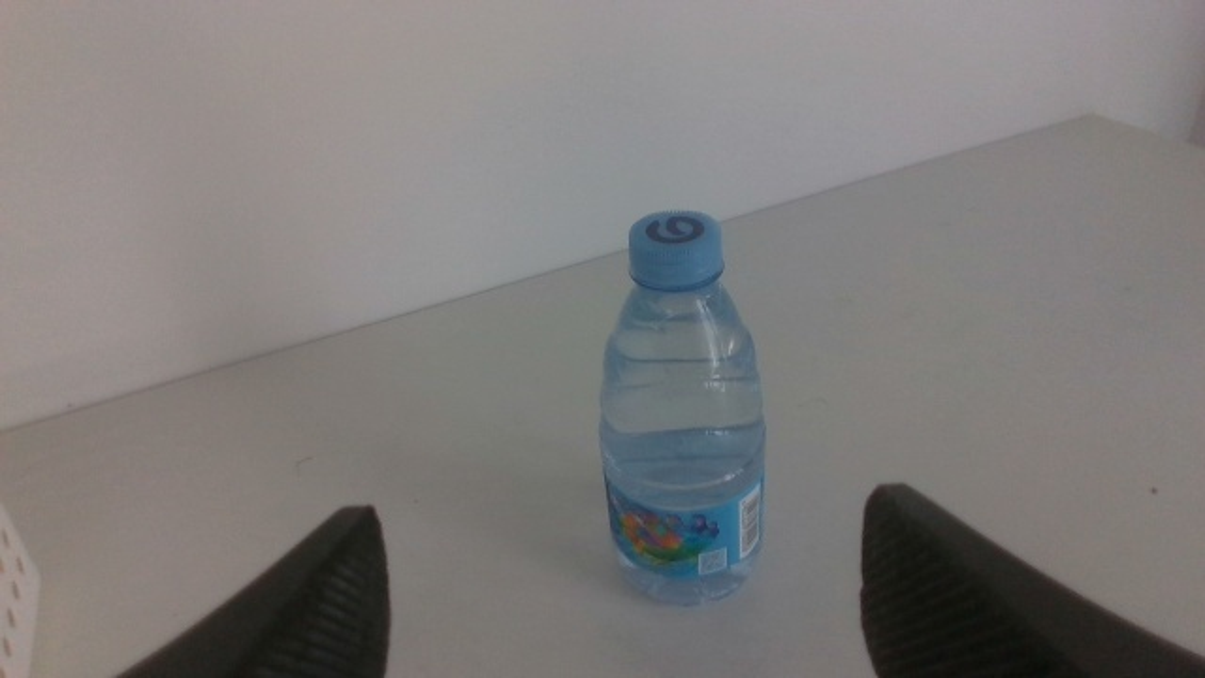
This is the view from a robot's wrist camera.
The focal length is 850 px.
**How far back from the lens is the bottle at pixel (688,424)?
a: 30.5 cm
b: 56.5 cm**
a

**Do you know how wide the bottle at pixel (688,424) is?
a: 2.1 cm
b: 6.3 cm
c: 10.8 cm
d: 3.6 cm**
b

